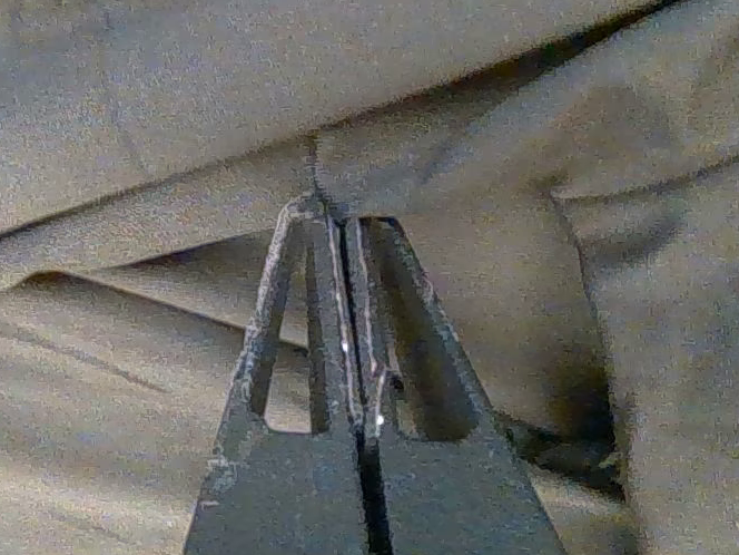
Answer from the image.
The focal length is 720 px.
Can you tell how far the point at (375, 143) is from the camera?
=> Around 13.0 cm.
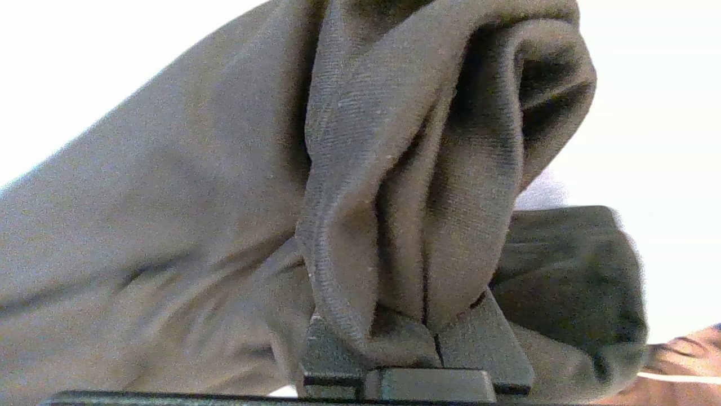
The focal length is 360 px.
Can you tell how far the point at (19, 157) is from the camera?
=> Around 16.7 cm.
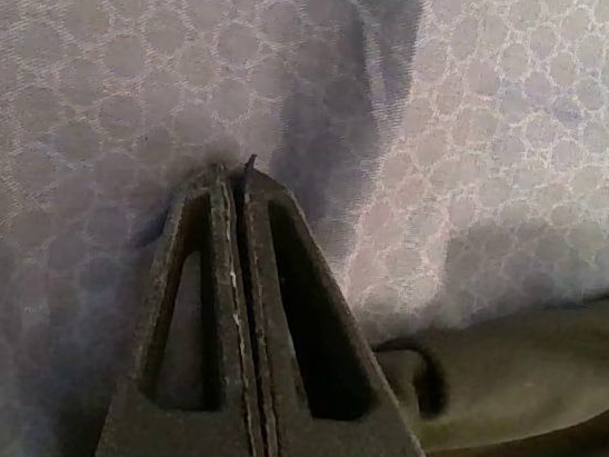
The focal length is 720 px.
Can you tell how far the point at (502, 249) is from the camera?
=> Around 16.3 cm.
